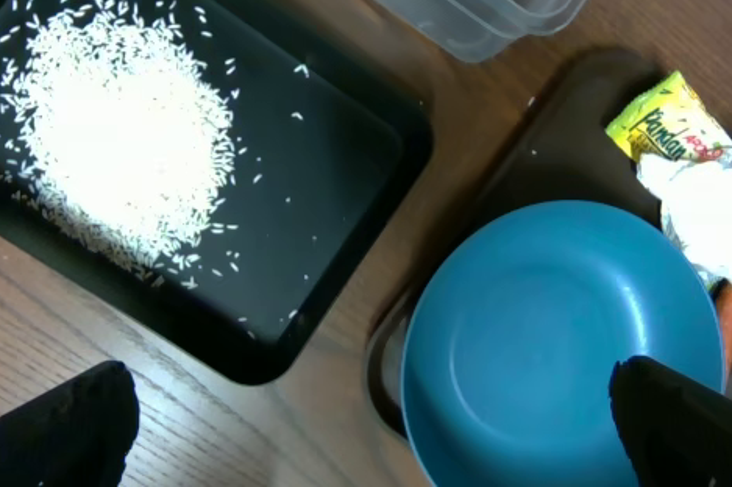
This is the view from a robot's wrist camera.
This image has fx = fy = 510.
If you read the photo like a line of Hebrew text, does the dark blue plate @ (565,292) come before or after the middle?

before

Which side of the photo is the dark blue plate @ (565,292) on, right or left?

right

